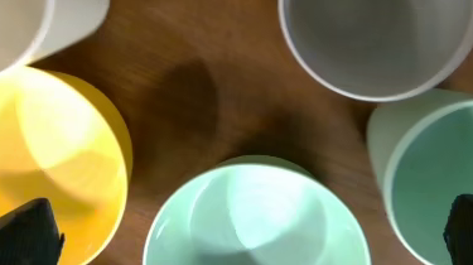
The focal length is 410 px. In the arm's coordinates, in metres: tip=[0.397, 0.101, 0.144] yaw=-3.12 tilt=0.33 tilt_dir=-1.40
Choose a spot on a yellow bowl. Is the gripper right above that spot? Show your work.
Yellow bowl: at (17, 138)
Spot straight below the gripper: (267, 99)
Offset right in the picture ≈ -0.157 m
Offset up in the picture ≈ -0.028 m
Picture right, in the arm's axes = (cos(yaw), sin(yaw)) = (cos(-3.12), sin(-3.12)) = (-1.000, -0.022)
Picture up, in the arm's axes = (-sin(yaw), cos(yaw)) = (0.022, -1.000)
Move = offset right × picture right + offset up × picture up = -0.157 × (-1.000, -0.022) + (-0.028) × (0.022, -1.000) = (0.156, 0.031) m
New position = tip + move = (0.397, 0.101) + (0.156, 0.031) = (0.553, 0.132) m
Distance to move = √(0.156² + 0.031²) = 0.159 m
Lined up (within 0.02 m)? 0.159 ≥ 0.02, so no
